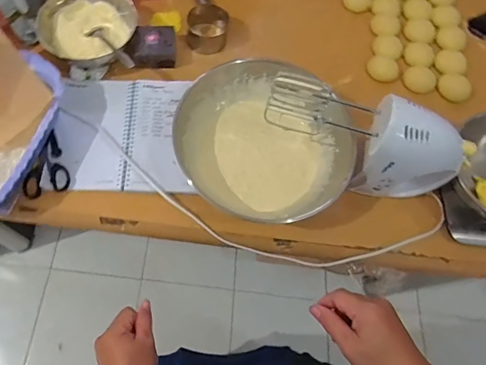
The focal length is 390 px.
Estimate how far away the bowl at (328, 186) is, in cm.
62.3
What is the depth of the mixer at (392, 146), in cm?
57.9
